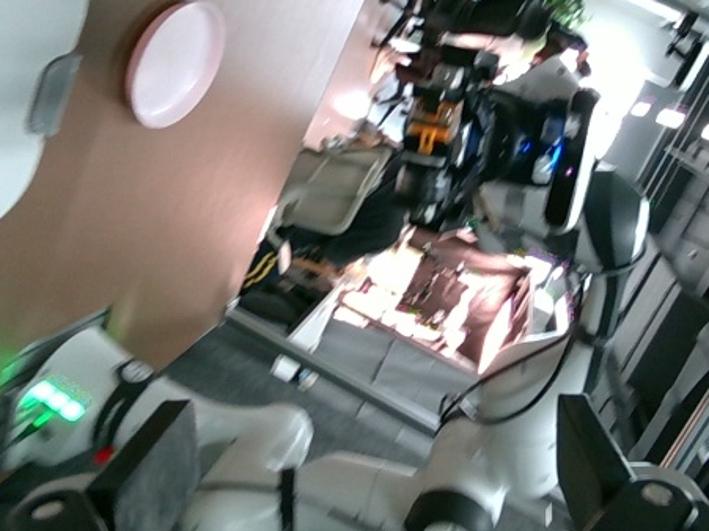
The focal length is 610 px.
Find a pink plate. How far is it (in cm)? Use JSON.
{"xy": [173, 63], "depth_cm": 85.5}
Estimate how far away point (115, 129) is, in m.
0.810
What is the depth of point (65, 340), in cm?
92.5
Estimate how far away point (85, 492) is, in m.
0.113
